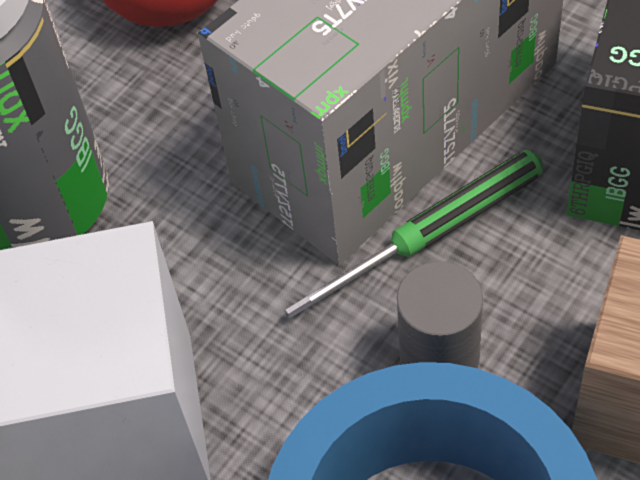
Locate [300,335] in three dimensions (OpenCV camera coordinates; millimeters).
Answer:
(-7, 35, 480)

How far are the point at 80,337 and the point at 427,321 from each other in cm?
11.4

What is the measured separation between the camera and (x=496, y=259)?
491 millimetres

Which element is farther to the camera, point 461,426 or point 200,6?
point 200,6

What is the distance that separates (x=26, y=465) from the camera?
40.6cm

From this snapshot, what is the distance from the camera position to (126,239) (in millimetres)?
415

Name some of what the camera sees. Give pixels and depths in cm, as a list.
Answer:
- screwdriver [442, 218]: 48.9 cm

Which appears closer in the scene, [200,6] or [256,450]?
[256,450]

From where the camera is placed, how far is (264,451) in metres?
0.455

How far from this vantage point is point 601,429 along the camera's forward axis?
16.91 inches

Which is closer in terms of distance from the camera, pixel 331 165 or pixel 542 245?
pixel 331 165

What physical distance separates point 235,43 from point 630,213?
0.533 feet

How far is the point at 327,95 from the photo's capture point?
42.6 cm

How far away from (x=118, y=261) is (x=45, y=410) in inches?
2.14

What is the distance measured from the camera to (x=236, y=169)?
50.6cm

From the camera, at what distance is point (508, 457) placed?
0.420 metres

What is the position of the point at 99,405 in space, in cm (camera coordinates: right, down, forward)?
(-6.5, 4.9, 38.3)

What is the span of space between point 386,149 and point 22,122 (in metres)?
0.129
